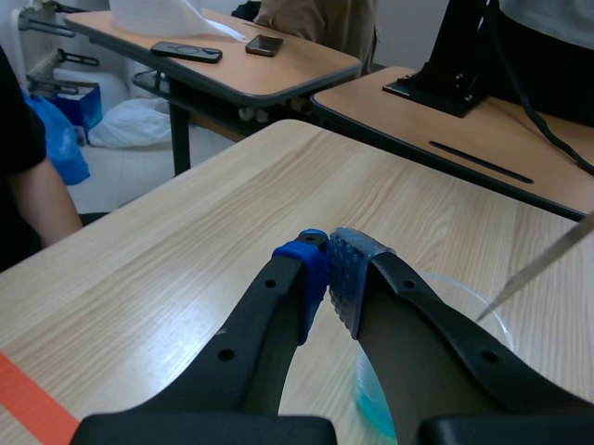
Depth-wise, which is further back, the point at <372, 262> or the point at <455, 276>?
=> point at <455, 276>
please estimate depth for the point at <537, 239>
In inches, please. Just the number.
=> 18.2
How far does the camera sit from the point at <372, 315> in inches? Just the number.
=> 3.9
What depth does the camera see the point at <510, 311> at in inches? Just the number.
=> 14.2
the depth at the point at <286, 219> in inches? Just the number.
=> 16.9
The point at <495, 273>: less than 30 inches from camera?
=> yes
how far is the point at <372, 262> from the point at <286, 219> in real life
In inches, please. Just the number.
=> 13.1
Measure how far the point at <455, 276> and the point at <495, 273> are from each other. In inches, please. Just the number.
=> 2.0
